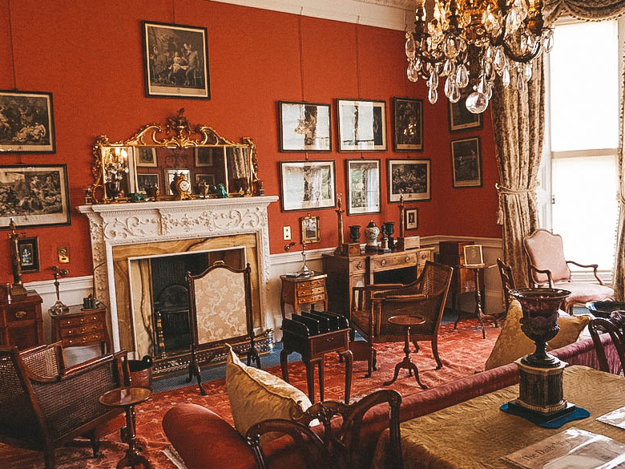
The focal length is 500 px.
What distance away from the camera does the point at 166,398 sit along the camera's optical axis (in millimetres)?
4510

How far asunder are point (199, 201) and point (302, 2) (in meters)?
2.89

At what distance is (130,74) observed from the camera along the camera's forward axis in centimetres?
519

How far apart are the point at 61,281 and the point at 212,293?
153cm

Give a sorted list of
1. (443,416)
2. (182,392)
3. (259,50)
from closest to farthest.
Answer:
(443,416) < (182,392) < (259,50)

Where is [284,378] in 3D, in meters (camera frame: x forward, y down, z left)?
(4.08, 1.17, 0.23)

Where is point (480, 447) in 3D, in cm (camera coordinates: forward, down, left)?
(187, 79, -62)

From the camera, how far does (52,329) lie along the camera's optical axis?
15.2 ft

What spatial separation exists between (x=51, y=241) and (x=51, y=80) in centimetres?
157

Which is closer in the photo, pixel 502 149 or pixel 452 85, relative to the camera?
pixel 452 85

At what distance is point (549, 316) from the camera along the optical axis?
203cm

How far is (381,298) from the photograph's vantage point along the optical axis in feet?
15.6

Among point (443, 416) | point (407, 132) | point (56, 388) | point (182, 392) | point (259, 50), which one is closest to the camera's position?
point (443, 416)

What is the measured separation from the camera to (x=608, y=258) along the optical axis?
676cm

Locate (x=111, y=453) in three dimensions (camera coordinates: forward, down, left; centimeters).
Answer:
(353, 157, 144)

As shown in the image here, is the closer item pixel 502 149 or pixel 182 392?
pixel 182 392

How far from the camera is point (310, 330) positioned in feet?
12.9

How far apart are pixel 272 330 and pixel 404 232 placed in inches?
97.5

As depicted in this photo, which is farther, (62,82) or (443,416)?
(62,82)

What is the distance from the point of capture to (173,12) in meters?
5.40

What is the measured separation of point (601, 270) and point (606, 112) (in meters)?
2.05

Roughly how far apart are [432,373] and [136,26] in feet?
15.2

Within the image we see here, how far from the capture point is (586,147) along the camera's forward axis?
678 cm
